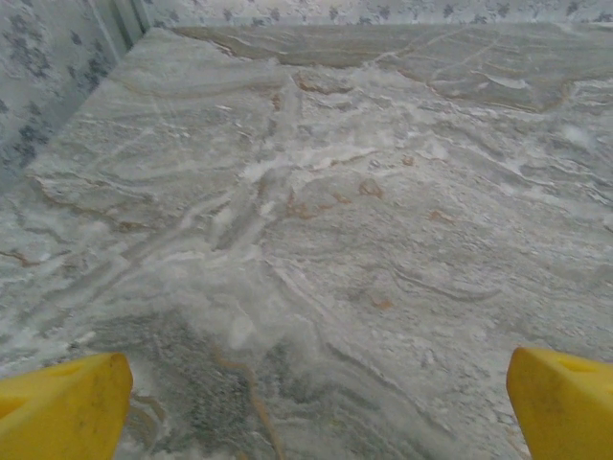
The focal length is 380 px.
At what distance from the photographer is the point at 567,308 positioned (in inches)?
6.58

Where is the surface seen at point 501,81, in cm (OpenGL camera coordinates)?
(14.5, 11.3, -28.3)

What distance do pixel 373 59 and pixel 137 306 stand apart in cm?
26.4

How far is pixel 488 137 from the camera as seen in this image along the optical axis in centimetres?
24.4

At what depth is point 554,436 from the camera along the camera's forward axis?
76mm

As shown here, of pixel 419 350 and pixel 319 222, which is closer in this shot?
pixel 419 350

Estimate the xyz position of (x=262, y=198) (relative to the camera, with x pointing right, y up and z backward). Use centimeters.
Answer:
(-2.9, 1.9, -22.3)

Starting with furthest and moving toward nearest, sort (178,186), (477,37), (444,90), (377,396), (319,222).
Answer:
(477,37)
(444,90)
(178,186)
(319,222)
(377,396)

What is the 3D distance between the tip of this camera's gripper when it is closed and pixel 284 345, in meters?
0.075

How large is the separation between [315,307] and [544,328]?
101 mm

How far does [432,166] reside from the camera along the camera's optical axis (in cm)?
23.0

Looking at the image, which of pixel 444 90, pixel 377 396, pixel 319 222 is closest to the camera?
pixel 377 396

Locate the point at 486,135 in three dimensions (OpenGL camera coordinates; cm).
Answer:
(11.5, 6.2, -24.5)

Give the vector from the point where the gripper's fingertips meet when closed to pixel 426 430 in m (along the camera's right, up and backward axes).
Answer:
(0.042, -0.040, -0.048)

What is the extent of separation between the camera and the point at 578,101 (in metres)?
0.262

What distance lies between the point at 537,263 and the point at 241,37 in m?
0.324

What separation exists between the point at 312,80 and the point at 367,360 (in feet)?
0.754

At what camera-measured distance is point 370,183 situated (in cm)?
22.5

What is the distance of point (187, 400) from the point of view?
154 millimetres

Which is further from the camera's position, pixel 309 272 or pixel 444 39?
pixel 444 39

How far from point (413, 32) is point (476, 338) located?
0.296 metres

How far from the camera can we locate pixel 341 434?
0.142 metres

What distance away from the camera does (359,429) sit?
0.467ft

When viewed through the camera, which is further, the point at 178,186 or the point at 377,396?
the point at 178,186

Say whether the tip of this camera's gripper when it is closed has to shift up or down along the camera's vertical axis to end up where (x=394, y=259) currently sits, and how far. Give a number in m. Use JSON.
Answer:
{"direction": "up", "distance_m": 0.021}

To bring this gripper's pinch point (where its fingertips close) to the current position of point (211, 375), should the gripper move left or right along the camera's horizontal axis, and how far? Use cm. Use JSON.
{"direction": "left", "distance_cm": 4.4}

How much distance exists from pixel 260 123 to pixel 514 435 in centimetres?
23.2
